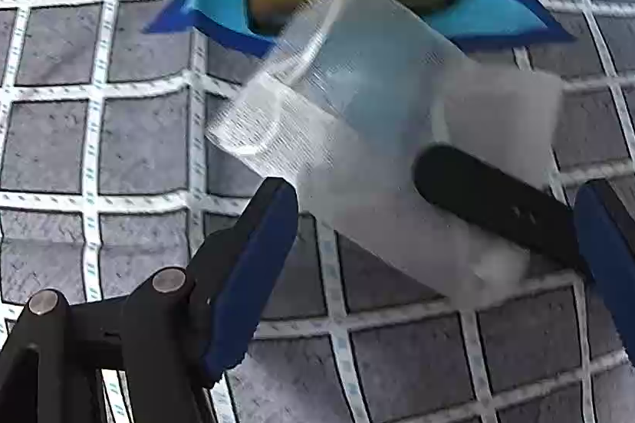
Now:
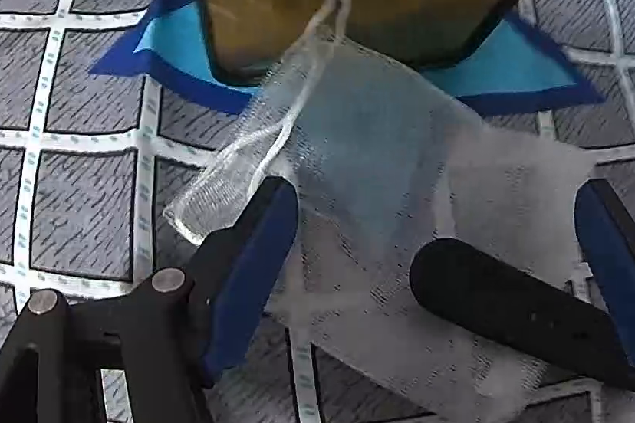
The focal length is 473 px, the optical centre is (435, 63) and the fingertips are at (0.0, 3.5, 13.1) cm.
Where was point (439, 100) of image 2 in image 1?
[434, 39]
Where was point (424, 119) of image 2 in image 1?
[422, 54]
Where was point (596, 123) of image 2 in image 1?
[566, 58]
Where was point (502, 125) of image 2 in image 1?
[485, 60]
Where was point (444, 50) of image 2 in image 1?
[432, 0]
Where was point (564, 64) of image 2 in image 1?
[537, 10]
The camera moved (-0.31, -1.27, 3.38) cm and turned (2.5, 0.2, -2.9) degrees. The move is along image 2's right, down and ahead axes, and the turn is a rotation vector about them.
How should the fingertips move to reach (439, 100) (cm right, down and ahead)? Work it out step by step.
Same point in image 1: (434, 39)
Lens distortion: small
Corrected for the turn = (434, 39) rotated by (-2.5, -0.2, 2.9) degrees = (433, 60)
Parallax in y = 60 − 100 = -40 px
Pixels from centre = 60 − 63 = -3 px
Depth = (focal length × move down − pixels from centre × move ahead) ÷ parallax = (473 × (-1.27) − (-3) × 3.38) ÷ (-40) = (-600.71 − (-10.14)) ÷ (-40) = -590.57 ÷ (-40) = 14.8 cm
Right of the camera = (x − centre x) × depth ÷ focal length = (439 − 435) × 14.8 ÷ 473 = 0.1 cm
Down from the camera = (y − centre y) × depth ÷ focal length = (100 − 63) × 14.8 ÷ 473 = 1.2 cm
Offset = (right, down, depth) − fingertips = (0.1, 1.2, 14.8) − (0.0, 3.5, 13.1) = (0.1, -2.3, 1.7) cm
Between the fingers? no
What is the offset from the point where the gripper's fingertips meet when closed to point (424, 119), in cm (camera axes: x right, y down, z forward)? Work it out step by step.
Same point in image 1: (422, 54)
Lens distortion: small
Corrected for the turn = (422, 54) rotated by (-2.5, -0.2, 2.9) degrees = (420, 74)
Parallax in y = 74 − 119 = -45 px
Pixels from centre = 74 − 63 = 11 px
Depth = (focal length × move down − pixels from centre × move ahead) ÷ parallax = (473 × (-1.27) − 11 × 3.38) ÷ (-45) = (-600.71 − 37.18) ÷ (-45) = -637.89 ÷ (-45) = 14.2 cm
Right of the camera = (x − centre x) × depth ÷ focal length = (424 − 435) × 14.2 ÷ 473 = -0.3 cm
Down from the camera = (y − centre y) × depth ÷ focal length = (119 − 63) × 14.2 ÷ 473 = 1.7 cm
Offset = (right, down, depth) − fingertips = (-0.3, 1.7, 14.2) − (0.0, 3.5, 13.1) = (-0.3, -1.8, 1.1) cm
Between the fingers? no
